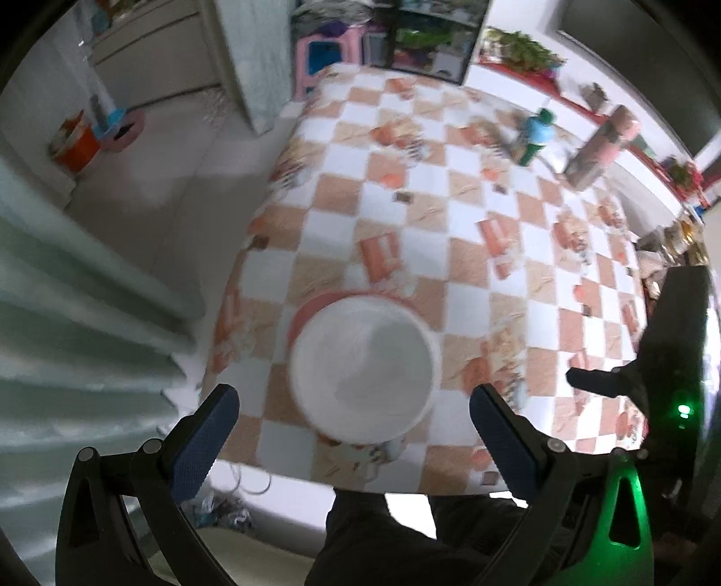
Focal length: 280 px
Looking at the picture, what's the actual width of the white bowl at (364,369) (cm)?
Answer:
Looks like 13.2 cm.
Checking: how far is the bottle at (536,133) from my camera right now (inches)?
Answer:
Approximately 12.2 in.
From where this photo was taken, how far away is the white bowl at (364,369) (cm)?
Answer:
About 28.0 cm from the camera.
